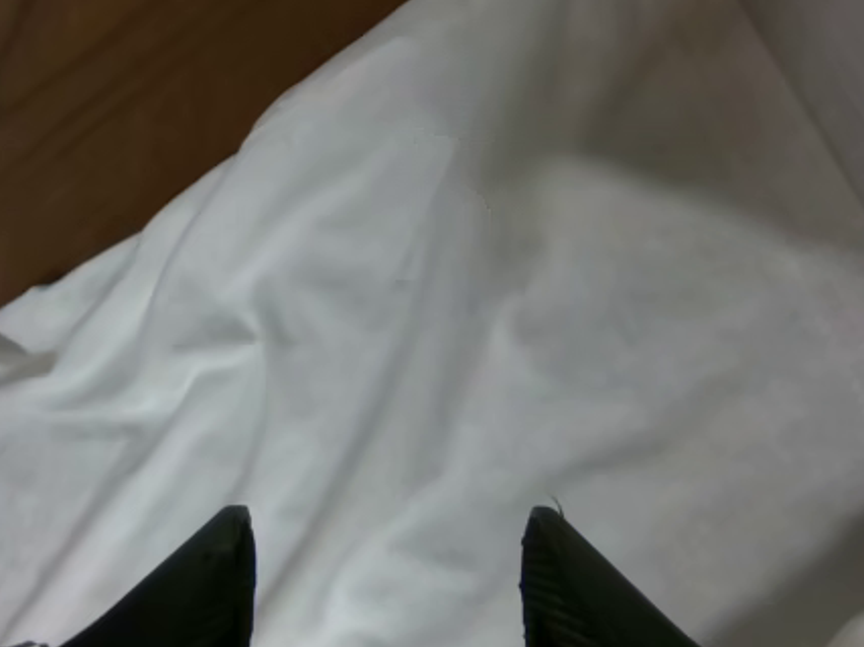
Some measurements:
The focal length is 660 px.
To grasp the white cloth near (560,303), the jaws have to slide right.
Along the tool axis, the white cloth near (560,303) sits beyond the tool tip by 10 centimetres.
